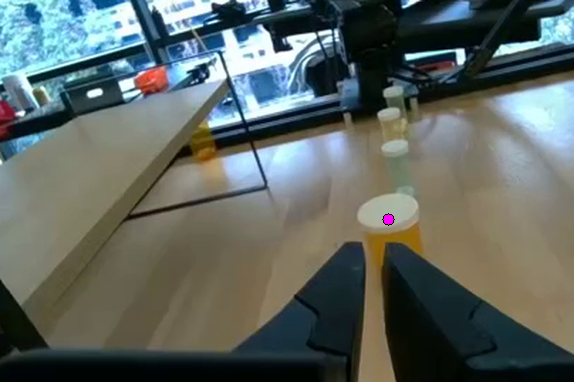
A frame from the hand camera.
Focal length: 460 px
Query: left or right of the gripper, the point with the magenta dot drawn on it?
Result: Right
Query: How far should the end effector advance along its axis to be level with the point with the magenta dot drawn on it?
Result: 22.0 cm
